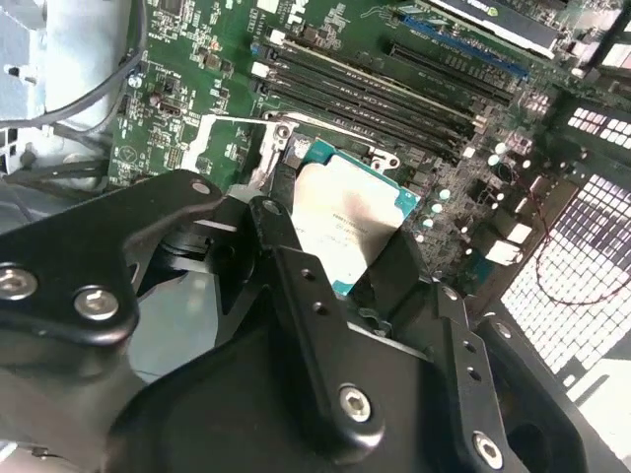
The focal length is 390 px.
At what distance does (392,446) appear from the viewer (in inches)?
2.59

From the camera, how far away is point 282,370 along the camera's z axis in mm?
71

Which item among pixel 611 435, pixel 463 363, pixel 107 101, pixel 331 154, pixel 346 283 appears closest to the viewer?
pixel 463 363

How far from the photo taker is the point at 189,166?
0.23 meters

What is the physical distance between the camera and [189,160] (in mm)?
225

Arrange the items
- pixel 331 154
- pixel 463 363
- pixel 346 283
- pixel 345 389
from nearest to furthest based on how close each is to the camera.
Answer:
1. pixel 345 389
2. pixel 463 363
3. pixel 331 154
4. pixel 346 283

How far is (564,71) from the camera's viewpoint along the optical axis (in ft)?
0.63

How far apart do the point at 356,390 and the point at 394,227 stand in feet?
0.29

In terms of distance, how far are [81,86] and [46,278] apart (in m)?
0.26

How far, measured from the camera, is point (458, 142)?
10.55 inches

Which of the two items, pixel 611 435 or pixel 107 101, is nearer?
pixel 611 435

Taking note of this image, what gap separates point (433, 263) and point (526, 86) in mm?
150

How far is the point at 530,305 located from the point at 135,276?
27.5cm

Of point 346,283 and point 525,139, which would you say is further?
point 525,139

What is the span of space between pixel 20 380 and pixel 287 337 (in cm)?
4.1

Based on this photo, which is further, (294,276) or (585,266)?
(585,266)

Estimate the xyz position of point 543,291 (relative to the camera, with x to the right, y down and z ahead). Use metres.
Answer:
(0.160, 0.040, 0.269)

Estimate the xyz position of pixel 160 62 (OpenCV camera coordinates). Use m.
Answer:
(-0.098, -0.109, 0.246)

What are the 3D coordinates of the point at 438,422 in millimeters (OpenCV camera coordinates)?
(24, 36, 75)

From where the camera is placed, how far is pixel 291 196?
0.13 m

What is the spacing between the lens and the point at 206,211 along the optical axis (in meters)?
0.10

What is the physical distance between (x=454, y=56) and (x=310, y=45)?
0.09m

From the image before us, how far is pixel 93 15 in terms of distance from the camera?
24.1cm
